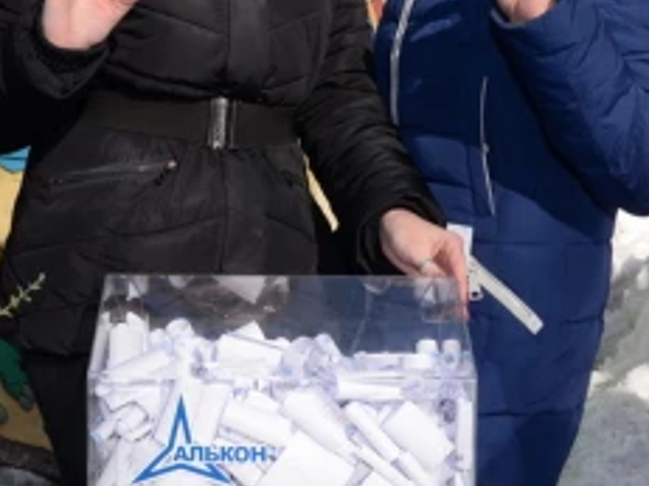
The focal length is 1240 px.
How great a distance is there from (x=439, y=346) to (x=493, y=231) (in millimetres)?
682

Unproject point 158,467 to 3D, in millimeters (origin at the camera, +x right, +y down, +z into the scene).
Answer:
(-182, 244, 1385)

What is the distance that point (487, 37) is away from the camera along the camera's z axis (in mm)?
2081

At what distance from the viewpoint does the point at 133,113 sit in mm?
1927

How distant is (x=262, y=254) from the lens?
201 cm

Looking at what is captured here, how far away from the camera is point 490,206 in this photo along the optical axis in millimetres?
2136

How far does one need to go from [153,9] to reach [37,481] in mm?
2957

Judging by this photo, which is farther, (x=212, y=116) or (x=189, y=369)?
(x=212, y=116)

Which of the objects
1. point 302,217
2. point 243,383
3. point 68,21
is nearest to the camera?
point 243,383

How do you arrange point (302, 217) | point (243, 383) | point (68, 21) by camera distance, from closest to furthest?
point (243, 383) < point (68, 21) < point (302, 217)

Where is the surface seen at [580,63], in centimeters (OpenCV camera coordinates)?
(38, -26, 183)

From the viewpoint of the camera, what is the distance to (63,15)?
1.69 meters

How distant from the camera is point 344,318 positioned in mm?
1523

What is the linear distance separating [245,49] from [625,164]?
0.62 metres

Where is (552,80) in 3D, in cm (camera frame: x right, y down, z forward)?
(33, -24, 184)

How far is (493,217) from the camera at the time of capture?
2.14 m

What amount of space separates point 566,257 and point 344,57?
0.51m

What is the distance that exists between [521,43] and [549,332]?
587 mm

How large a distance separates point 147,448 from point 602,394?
13.7 ft

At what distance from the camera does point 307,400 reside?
4.57ft

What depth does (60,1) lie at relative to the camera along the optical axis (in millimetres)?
1679

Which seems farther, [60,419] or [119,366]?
[60,419]
